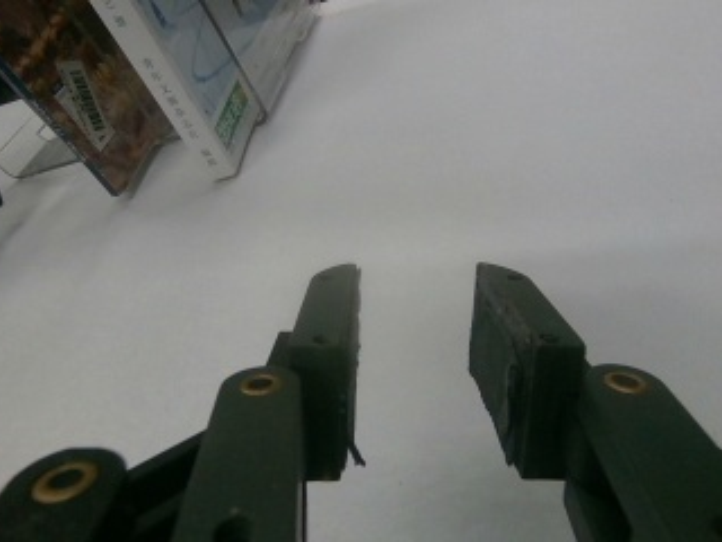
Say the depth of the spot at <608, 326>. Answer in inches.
It's roughly 5.8 in from the lens.
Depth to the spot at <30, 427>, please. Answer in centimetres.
Around 20.9 cm.
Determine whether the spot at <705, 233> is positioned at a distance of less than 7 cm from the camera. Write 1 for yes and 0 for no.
0
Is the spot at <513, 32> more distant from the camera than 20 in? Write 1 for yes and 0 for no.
0
